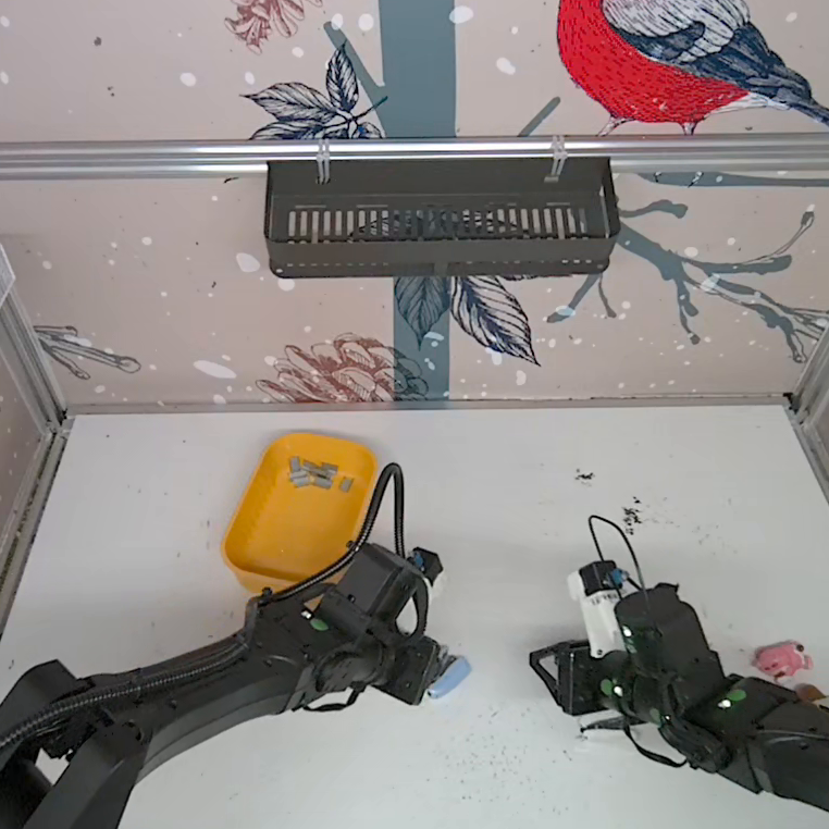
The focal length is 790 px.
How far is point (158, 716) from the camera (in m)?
0.490
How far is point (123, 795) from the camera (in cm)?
45.8
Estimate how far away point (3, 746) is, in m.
0.425
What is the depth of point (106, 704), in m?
0.479
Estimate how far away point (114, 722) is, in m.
0.475
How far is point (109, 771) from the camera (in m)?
0.439
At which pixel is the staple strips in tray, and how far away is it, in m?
(301, 472), 1.147 m
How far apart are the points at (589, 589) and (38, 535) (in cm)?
74.9
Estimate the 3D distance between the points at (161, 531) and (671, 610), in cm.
71.2
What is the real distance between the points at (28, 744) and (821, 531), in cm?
101.7
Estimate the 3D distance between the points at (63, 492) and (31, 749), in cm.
71.0
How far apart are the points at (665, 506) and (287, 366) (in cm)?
59.8
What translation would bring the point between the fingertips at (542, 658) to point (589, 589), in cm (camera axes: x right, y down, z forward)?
3.1, -8.9, -8.2
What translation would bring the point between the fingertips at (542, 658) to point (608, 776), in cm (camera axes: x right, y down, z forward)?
7.2, 12.9, -0.4
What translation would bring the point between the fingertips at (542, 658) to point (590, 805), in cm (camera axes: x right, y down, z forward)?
4.8, 15.4, -1.9
